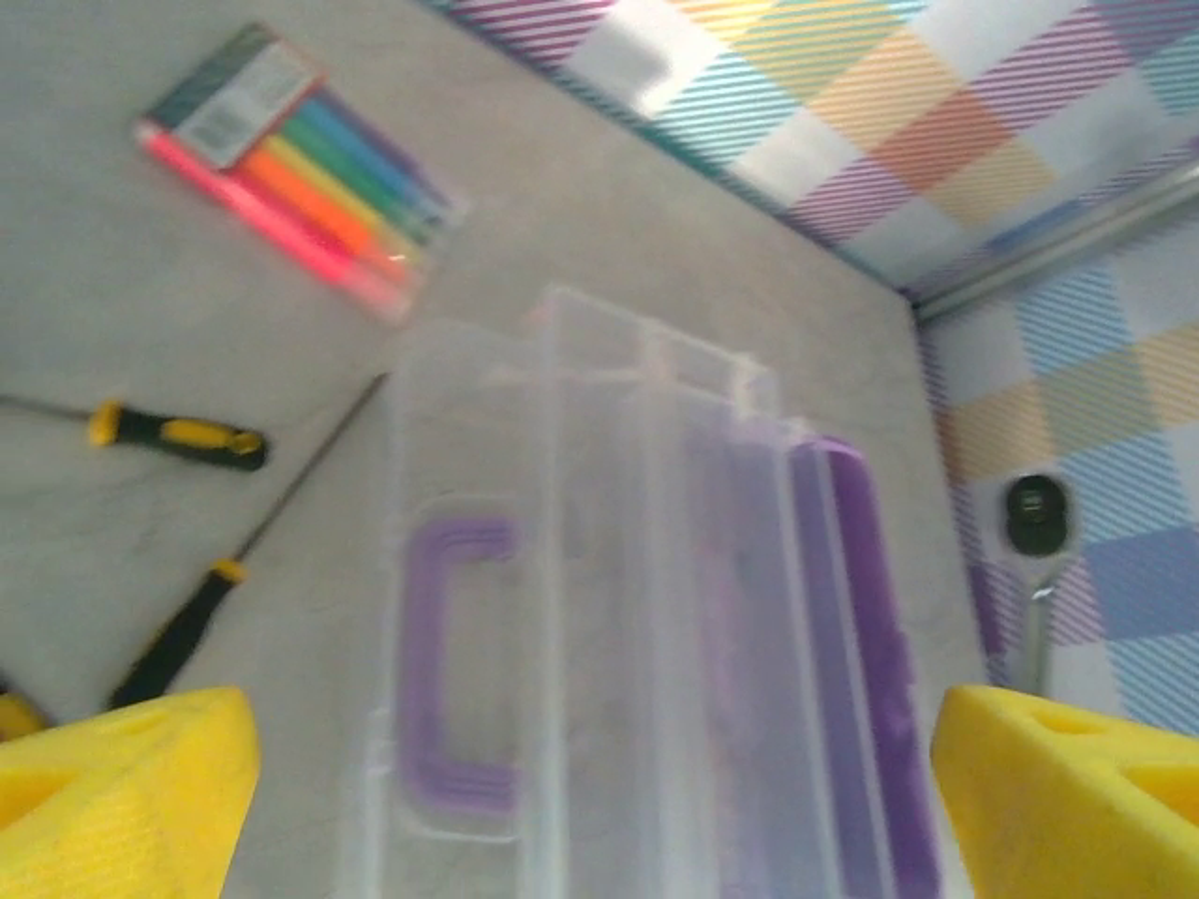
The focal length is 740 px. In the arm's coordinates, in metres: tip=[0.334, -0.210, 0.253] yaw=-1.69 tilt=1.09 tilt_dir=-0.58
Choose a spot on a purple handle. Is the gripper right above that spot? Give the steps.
Purple handle: pixel (452, 785)
Going straight down, the gripper lands at: (159, 783)
Gap right in the picture ≈ 0.113 m
Gap up in the picture ≈ 0.001 m
Picture right, in the arm's axes = (cos(yaw), sin(yaw)) = (cos(-1.69), sin(-1.69)) = (-0.119, -0.993)
Picture up, in the arm's axes = (-sin(yaw), cos(yaw)) = (0.993, -0.119)
Move = gap right × picture right + gap up × picture up = 0.113 × (-0.119, -0.993) + 0.001 × (0.993, -0.119) = (-0.012, -0.112) m
Goal = tip + move = (0.334, -0.210) + (-0.012, -0.112) = (0.322, -0.322) m
Distance to move = √((-0.012)² + (-0.112)²) = 0.113 m
Lined up (within 0.02 m)? 0.113 ≥ 0.02, so no
